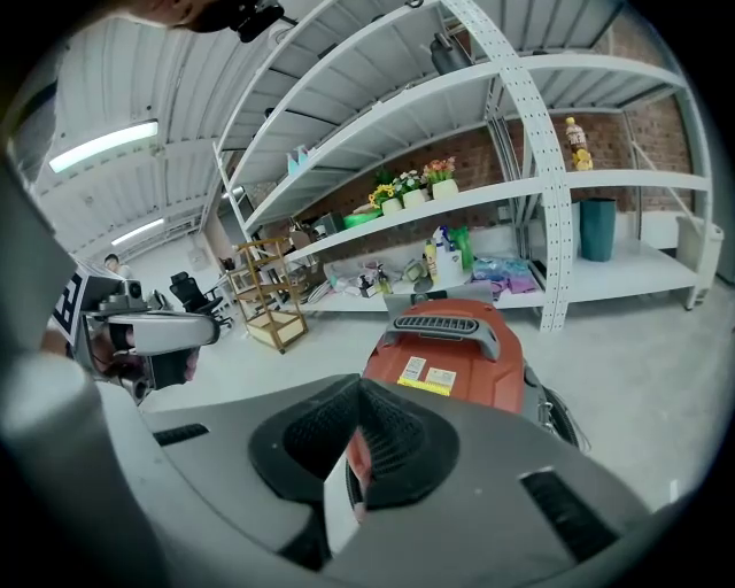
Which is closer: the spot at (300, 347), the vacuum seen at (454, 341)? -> vacuum seen at (454, 341)
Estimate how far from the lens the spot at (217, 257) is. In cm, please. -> 429.4
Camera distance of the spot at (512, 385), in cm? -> 13.7
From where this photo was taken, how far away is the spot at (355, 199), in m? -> 1.403
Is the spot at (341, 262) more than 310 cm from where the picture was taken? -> No.
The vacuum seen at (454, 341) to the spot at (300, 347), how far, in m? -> 1.200
